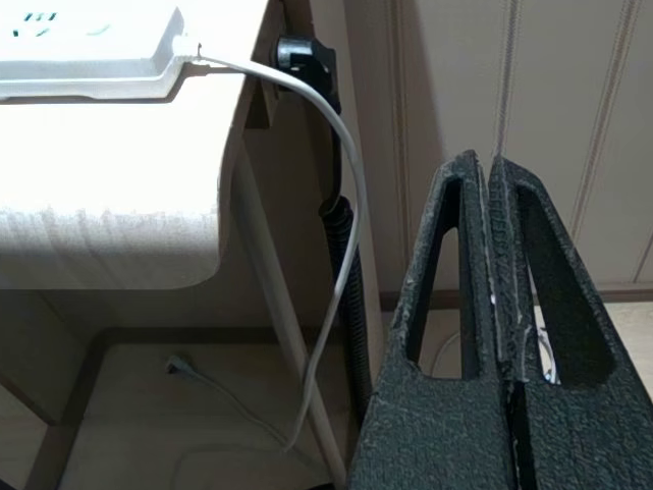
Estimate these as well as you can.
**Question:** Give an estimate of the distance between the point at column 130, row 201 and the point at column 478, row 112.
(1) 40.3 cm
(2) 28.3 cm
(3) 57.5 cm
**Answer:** 3

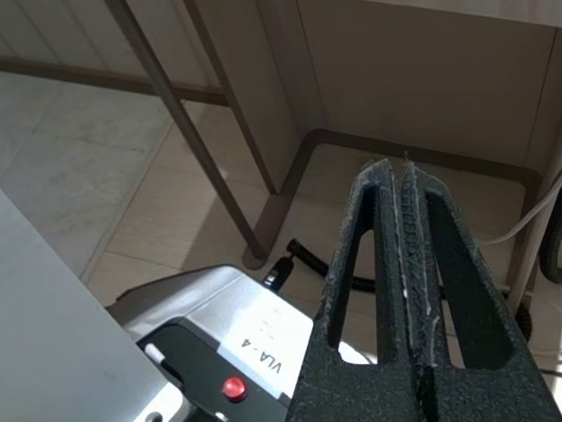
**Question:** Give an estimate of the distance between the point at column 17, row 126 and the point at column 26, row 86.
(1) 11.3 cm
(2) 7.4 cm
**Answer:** 1

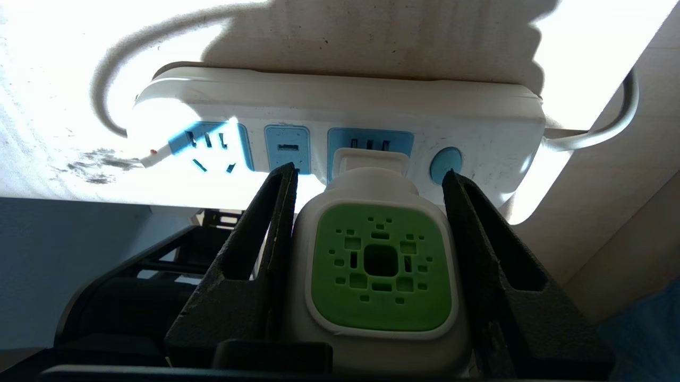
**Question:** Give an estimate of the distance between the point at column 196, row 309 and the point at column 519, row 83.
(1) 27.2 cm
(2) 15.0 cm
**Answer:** 2

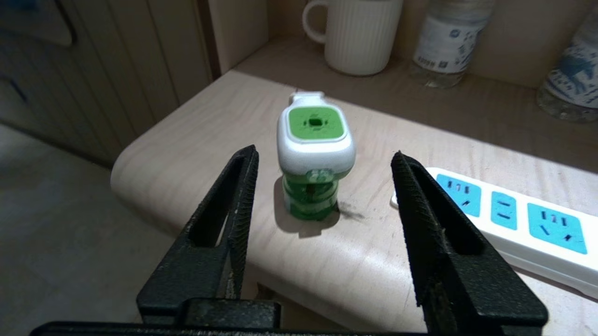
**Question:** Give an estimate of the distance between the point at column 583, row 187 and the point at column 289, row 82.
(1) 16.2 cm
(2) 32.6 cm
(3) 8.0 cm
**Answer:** 2

